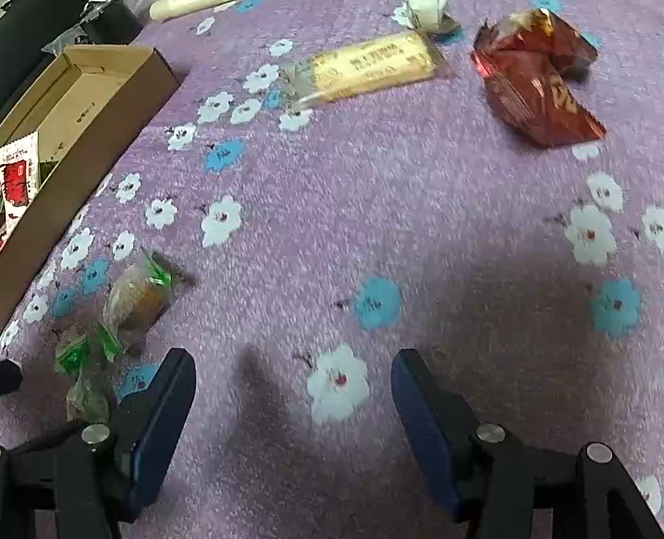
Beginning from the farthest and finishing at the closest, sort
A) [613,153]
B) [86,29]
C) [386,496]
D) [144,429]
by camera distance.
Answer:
[86,29]
[613,153]
[386,496]
[144,429]

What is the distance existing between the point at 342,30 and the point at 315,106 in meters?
0.078

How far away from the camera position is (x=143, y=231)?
19.0cm

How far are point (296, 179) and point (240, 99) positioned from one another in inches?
3.20

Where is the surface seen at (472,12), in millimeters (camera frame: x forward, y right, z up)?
(201, 94, 161)

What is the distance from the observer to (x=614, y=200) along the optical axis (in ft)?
0.426

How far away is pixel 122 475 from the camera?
0.065m

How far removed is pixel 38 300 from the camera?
18.8cm

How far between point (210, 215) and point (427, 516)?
15.8 cm

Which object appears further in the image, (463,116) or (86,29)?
(86,29)

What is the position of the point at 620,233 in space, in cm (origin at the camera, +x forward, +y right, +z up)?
(12.4, 11.3, 1.2)

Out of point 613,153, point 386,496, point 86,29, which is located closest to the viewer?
point 386,496

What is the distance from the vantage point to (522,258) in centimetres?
13.3

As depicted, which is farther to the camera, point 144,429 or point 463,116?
point 463,116

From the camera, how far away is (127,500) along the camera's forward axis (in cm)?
6.0

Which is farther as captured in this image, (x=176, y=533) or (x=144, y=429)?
(x=176, y=533)

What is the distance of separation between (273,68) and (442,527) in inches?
9.88

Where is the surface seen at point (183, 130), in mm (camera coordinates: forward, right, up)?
(216, -89, 84)

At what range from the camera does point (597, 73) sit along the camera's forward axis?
0.157 meters

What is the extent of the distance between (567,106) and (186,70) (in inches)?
9.85

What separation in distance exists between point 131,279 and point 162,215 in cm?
4.6

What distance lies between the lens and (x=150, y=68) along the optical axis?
21.3cm

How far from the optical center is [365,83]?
0.185m
